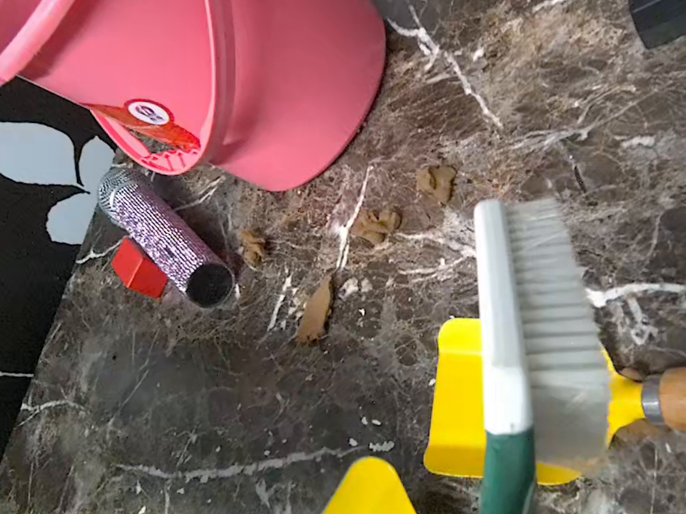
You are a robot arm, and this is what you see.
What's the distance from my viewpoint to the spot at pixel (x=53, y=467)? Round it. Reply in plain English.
Looks like 58 centimetres.

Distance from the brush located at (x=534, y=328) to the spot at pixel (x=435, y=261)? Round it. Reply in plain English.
That's roughly 19 centimetres.

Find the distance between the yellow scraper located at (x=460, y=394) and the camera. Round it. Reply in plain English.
Depth: 25 centimetres.

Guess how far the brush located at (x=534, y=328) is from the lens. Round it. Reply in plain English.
Maybe 12 centimetres.

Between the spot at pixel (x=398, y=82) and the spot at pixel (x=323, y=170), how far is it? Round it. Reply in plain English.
Straight line: 8 centimetres.

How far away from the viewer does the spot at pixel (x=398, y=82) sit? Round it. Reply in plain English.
Roughly 40 centimetres from the viewpoint.

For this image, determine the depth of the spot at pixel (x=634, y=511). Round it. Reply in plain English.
I'd estimate 19 centimetres.

